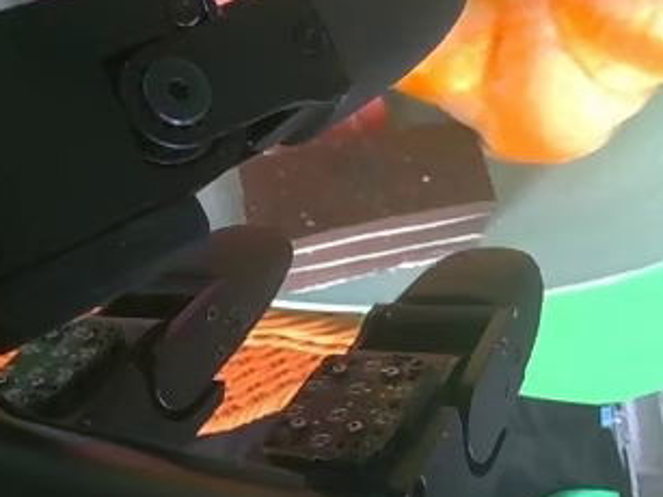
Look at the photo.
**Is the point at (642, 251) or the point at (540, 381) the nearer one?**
the point at (642, 251)

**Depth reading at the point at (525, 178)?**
25.6 cm

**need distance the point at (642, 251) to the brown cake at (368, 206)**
8.5 cm

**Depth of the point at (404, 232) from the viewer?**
22.3 cm

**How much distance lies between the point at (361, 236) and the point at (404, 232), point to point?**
1.2 cm

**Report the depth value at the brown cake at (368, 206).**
21.7 cm

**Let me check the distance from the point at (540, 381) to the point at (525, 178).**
52.2 cm

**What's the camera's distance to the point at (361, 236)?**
22.0 cm

